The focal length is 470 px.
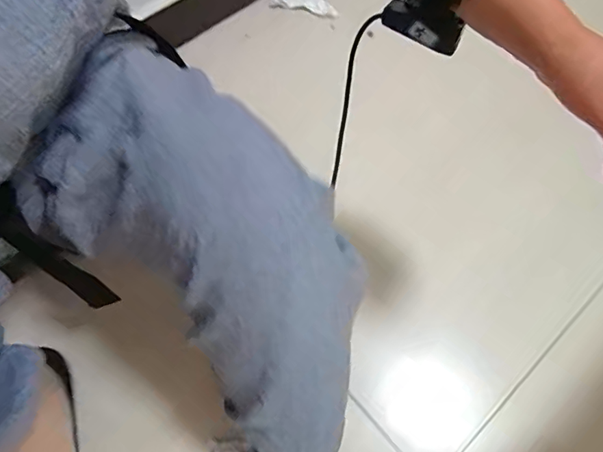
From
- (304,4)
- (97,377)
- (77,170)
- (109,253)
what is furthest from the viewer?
(304,4)

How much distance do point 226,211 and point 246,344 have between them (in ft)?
0.357

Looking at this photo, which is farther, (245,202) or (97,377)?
(97,377)

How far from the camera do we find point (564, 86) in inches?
13.73

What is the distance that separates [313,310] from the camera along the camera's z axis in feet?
1.060

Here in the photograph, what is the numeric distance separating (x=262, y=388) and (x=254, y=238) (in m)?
0.143

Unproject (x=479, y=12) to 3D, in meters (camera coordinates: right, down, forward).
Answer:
(0.134, -0.162, 0.352)

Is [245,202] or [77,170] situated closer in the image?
[245,202]

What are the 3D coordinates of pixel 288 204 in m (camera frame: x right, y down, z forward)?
(-0.008, -0.013, 0.280)

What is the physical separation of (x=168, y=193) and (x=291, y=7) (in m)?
0.732

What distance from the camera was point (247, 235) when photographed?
0.277 meters

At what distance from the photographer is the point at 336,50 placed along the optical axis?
89.5 cm

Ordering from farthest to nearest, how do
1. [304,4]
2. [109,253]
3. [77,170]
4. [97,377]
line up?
[304,4] > [97,377] > [109,253] > [77,170]

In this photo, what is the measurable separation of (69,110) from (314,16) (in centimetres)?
65.2

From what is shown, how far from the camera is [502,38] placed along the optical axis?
14.12 inches

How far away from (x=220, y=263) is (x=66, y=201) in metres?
0.149

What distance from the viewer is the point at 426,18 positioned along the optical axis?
0.386 m

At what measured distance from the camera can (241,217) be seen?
0.887 ft

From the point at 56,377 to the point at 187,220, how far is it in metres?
0.417

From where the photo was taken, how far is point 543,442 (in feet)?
2.193

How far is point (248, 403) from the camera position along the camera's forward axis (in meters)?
0.385

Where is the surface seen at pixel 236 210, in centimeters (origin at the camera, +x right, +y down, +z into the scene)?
(-3.8, -0.9, 26.9)

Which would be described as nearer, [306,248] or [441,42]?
[306,248]
